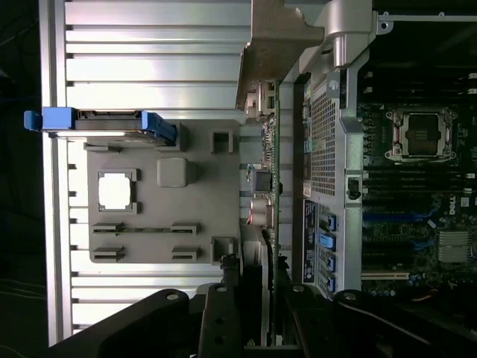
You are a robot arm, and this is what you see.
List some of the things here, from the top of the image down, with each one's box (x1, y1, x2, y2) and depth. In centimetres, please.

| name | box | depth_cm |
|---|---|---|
| silver CPU chip | [385, 107, 457, 162] | 40.8 |
| silver CPU chip | [98, 169, 139, 214] | 40.7 |

